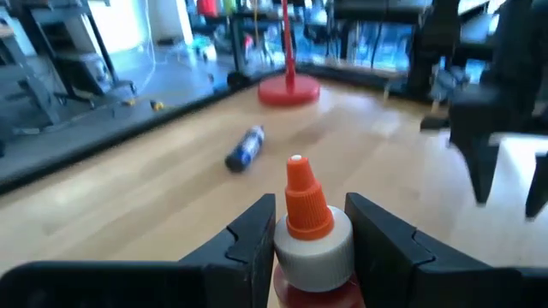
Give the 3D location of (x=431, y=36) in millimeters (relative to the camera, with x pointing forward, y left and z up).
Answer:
(525, -297, 230)

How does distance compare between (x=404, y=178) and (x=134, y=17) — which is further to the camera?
(x=134, y=17)

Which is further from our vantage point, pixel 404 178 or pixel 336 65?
pixel 336 65

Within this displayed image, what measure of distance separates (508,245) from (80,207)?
0.53 m

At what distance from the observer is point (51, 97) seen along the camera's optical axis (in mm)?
2861

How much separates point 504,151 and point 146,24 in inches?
221.27

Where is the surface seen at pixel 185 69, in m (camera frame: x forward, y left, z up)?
(4.045, 1.326, 1.275)

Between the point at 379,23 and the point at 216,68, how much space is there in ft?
11.34

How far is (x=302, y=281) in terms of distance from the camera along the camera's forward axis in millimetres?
88

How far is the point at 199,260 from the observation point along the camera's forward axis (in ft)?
0.19

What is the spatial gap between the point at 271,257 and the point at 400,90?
633mm

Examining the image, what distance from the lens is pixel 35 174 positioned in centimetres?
43.8

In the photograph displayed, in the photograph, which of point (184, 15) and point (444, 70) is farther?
point (184, 15)

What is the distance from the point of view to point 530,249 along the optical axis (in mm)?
293

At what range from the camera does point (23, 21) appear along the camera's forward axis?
255.1 cm

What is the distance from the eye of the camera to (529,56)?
0.782ft

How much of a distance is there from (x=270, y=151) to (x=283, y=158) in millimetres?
32

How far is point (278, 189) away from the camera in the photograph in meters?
0.40

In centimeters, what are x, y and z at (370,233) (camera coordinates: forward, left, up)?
(7.7, -2.6, -2.1)

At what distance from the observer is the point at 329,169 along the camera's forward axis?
42.6 centimetres

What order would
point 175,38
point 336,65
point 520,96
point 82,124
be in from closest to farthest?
point 520,96, point 336,65, point 82,124, point 175,38

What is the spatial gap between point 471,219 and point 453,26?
1.230ft

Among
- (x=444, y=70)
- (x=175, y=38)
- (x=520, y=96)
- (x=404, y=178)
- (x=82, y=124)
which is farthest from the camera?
(x=175, y=38)
